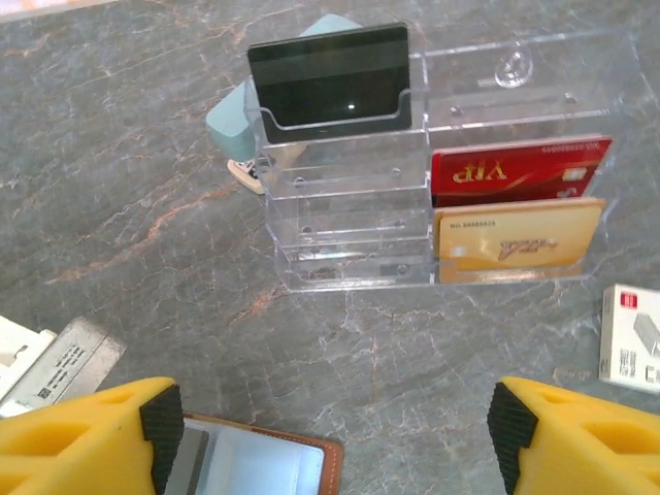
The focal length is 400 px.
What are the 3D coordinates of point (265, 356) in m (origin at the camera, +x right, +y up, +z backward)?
(-0.046, -0.076, -0.272)

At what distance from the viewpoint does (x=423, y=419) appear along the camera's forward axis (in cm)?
24.2

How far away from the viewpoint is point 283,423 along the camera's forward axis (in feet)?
0.84

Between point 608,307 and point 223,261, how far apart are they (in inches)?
10.08

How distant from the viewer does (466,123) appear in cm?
22.2

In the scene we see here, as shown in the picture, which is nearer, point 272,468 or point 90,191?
point 272,468

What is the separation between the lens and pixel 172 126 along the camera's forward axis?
0.36 m

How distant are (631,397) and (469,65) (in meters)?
0.21

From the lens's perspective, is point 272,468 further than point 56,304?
No

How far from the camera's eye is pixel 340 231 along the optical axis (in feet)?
0.95

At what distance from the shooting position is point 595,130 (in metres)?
0.22

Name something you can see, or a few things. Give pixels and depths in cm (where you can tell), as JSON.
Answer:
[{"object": "red card", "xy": [516, 170], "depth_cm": 22.4}, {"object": "dark card", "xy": [330, 84], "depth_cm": 21.7}, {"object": "tan card", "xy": [516, 235], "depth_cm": 23.3}, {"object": "light blue block", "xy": [229, 122], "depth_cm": 26.4}, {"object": "clear organiser", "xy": [351, 222]}, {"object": "white box", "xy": [631, 338], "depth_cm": 22.3}]

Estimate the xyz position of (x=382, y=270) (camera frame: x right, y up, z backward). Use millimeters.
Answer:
(33, -18, -277)

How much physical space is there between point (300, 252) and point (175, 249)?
10.1 centimetres

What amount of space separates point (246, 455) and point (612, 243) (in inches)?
10.43

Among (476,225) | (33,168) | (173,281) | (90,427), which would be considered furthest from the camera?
(33,168)

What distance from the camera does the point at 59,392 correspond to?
0.15 meters

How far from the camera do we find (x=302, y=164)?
0.805 ft
